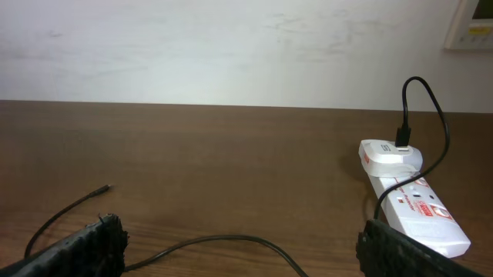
How far is the charger near <230, 238> from the end of the gripper fingers, in centimeters?
Answer:
21.5
The socket near <417, 204>: still ahead of the fingertips after they advance 30 centimeters in the direction they face?
Answer:
No
Is the socket near <417, 204> on the gripper's right or left side?
Answer:
right
